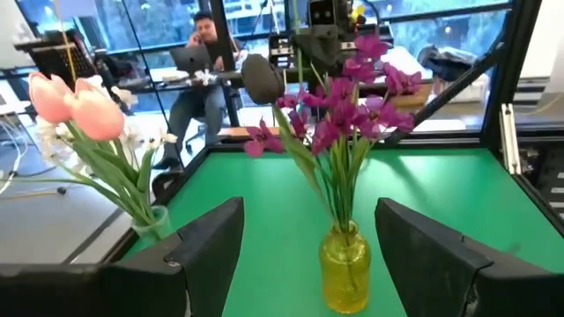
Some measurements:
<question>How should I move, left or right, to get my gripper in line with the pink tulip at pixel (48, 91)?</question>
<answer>Left.</answer>
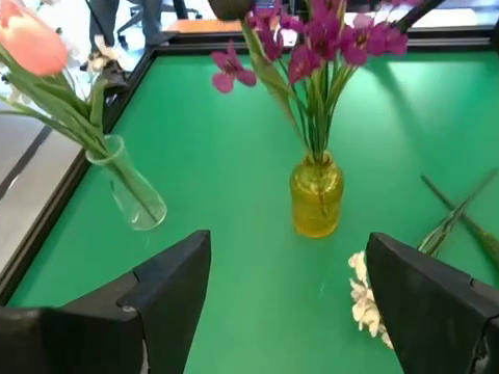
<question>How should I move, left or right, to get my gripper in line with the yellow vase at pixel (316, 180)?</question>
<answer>Right.</answer>
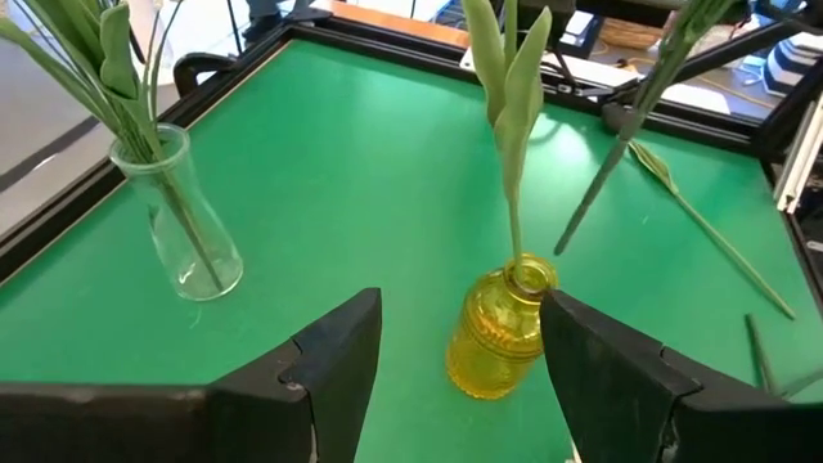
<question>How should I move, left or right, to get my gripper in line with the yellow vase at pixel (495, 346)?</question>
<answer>Right.</answer>
